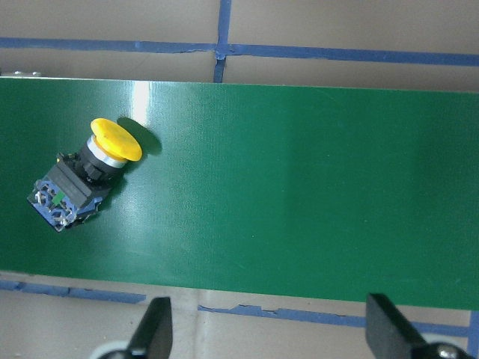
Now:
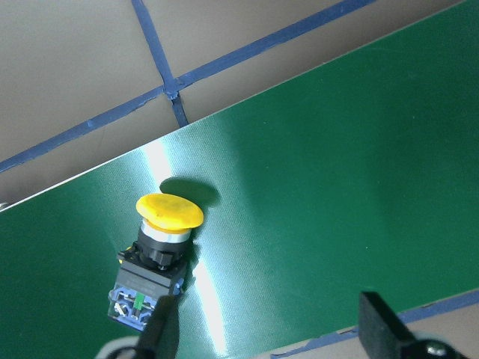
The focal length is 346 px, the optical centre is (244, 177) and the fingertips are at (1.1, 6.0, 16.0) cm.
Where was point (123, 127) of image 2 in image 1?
[164, 61]
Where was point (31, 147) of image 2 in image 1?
[74, 40]
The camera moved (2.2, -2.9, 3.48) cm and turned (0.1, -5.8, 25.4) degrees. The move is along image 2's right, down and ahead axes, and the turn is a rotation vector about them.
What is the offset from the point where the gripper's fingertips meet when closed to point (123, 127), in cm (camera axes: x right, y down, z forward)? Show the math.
Same point in image 1: (164, 61)
Lens distortion: small
With the camera's turn undone = (164, 61) rotated by (-0.1, 5.8, -25.4) degrees = (159, 101)
Shift in x = 159 - 123 = 36 px
Pixels from centre = 159 - 244 = -85 px
Depth = (focal length × move right - pixels from centre × move ahead) / shift = (346 × 2.2 - (-85) × 3.48) / 36 = (761.2 - (-295.8)) / 36 = 1057 / 36 = 29.4 cm
Right of the camera = (x - centre x) × depth / focal length = (123 - 244) × 29.4 / 346 = -10.3 cm
Down from the camera = (y - centre y) × depth / focal length = (127 - 177) × 29.4 / 346 = -4.2 cm
From the fingertips = (right, down, depth) - fingertips = (-10.3, -4.2, 29.4) - (1.1, 6.0, 16.0) = (-11.4, -10.2, 13.4) cm
Between the fingers? no
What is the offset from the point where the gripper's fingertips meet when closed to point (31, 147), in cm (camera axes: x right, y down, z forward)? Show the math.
Same point in image 1: (74, 40)
Lens distortion: small
With the camera's turn undone = (74, 40) rotated by (-0.1, 5.8, -25.4) degrees = (75, 122)
Shift in x = 75 - 31 = 44 px
Pixels from centre = 75 - 244 = -169 px
Depth = (focal length × move right - pixels from centre × move ahead) / shift = (346 × 2.2 - (-169) × 3.48) / 44 = (761.2 - (-588.12)) / 44 = 1349.32 / 44 = 30.7 cm
Right of the camera = (x - centre x) × depth / focal length = (31 - 244) × 30.7 / 346 = -18.9 cm
Down from the camera = (y - centre y) × depth / focal length = (147 - 177) × 30.7 / 346 = -2.7 cm
From the fingertips = (right, down, depth) - fingertips = (-18.9, -2.7, 30.7) - (1.1, 6.0, 16.0) = (-20.0, -8.7, 14.7) cm
Between the fingers? no
